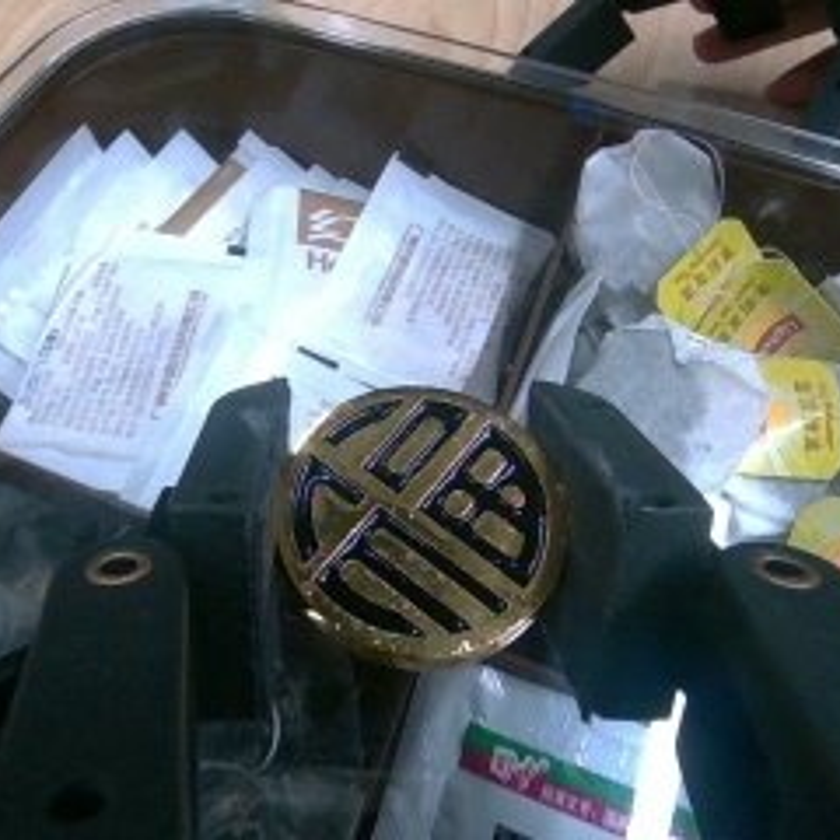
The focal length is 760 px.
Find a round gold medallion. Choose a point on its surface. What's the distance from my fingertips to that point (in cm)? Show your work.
Where the fingertips would meet: pixel (400, 471), depth ≈ 11.4 cm
Round gold medallion: pixel (421, 523), depth ≈ 9.3 cm
Ahead = object depth − fingertip depth = 9.3 − 11.4 = -2.1 cm
Right of the fingertips ≈ 0.1 cm
Down from the fingertips ≈ 0.5 cm
Distance = √(ahead² + right² + down²) = √((-2.1)² + 0.1² + 0.5²) = 2.2 cm
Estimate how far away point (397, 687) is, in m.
0.120
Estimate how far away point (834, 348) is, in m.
0.163
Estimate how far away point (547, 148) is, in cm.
18.5
